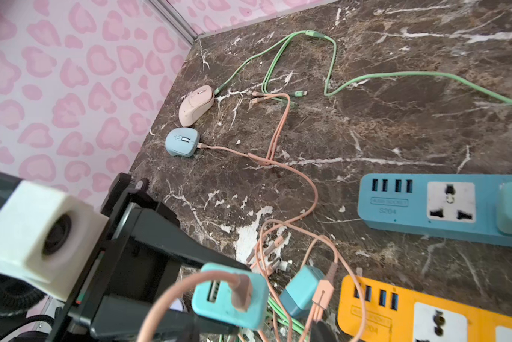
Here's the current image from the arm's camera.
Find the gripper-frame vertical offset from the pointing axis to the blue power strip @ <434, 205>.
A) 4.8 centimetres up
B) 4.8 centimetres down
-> B
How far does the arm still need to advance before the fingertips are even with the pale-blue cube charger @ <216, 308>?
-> 2.7 centimetres
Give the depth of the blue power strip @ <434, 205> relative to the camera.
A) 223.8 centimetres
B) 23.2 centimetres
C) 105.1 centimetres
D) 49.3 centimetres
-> B
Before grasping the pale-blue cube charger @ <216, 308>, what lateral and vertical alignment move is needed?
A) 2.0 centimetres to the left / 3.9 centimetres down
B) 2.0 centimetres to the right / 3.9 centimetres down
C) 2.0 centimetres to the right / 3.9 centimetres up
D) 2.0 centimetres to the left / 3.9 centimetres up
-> A
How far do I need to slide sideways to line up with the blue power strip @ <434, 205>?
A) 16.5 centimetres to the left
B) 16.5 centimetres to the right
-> B
